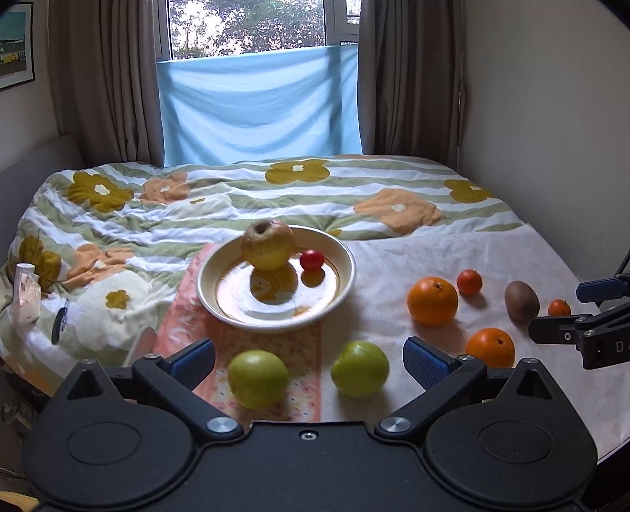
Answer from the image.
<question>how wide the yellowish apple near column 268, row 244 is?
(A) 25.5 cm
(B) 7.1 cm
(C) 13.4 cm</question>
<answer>(B) 7.1 cm</answer>
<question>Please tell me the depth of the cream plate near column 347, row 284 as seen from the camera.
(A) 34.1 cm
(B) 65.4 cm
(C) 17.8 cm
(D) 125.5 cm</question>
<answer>(A) 34.1 cm</answer>
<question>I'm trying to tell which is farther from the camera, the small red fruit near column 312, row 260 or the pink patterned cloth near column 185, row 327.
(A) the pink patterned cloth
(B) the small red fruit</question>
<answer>(B) the small red fruit</answer>
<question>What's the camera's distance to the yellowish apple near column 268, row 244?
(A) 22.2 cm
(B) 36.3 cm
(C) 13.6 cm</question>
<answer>(B) 36.3 cm</answer>
